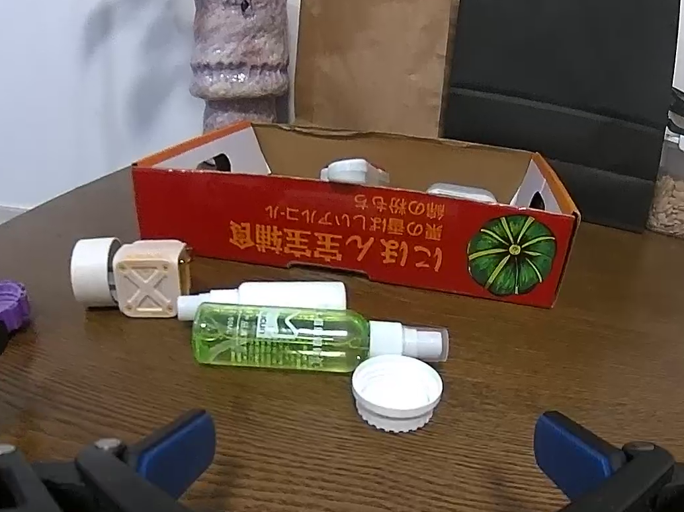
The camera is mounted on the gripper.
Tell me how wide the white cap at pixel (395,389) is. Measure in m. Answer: 0.040 m
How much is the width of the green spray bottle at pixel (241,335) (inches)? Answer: 1.2 in
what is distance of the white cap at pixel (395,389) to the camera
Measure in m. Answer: 0.223 m
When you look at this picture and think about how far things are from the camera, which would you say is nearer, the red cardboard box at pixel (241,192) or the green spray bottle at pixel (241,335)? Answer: the green spray bottle
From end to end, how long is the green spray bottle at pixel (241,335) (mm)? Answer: 130 mm
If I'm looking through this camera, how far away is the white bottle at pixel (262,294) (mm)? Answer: 270 mm
